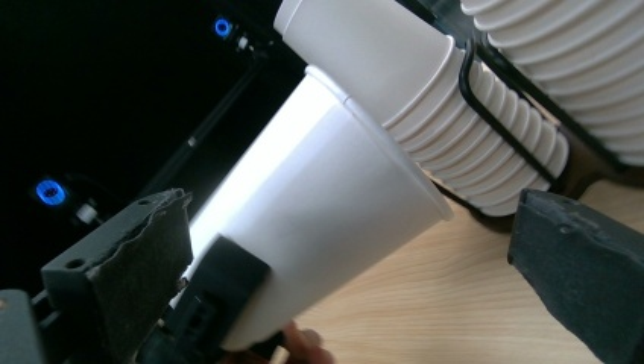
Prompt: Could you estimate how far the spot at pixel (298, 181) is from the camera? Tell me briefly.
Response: Roughly 112 mm.

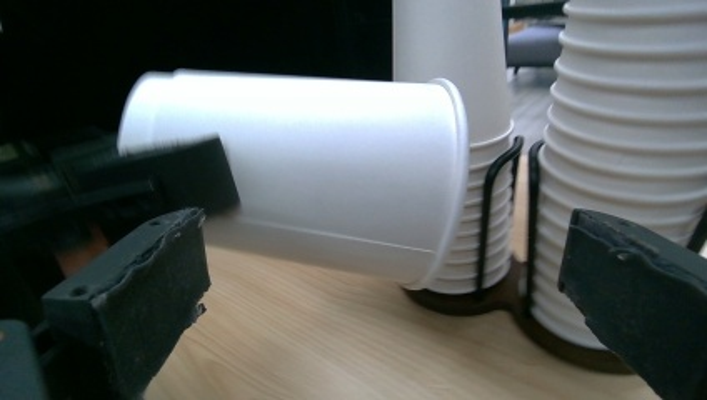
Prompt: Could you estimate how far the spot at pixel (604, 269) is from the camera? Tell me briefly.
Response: Roughly 67 mm.

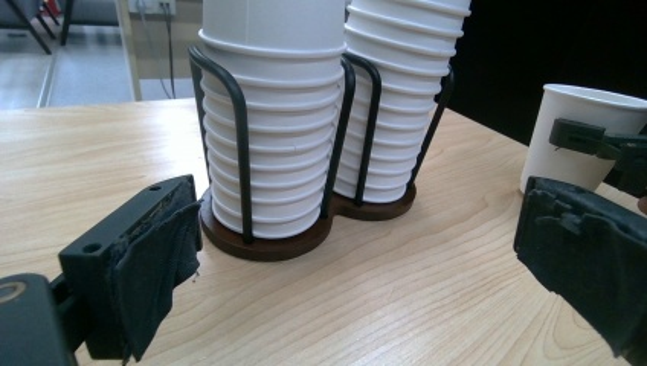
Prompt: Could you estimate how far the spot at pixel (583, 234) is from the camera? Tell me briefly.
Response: Roughly 72 mm.

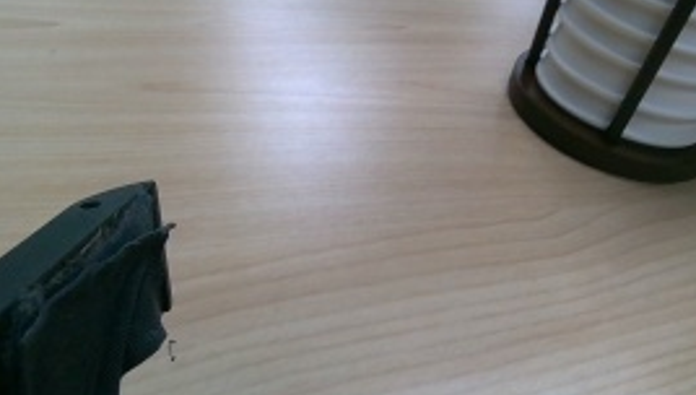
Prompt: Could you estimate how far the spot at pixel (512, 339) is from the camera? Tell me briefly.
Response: Roughly 173 mm.

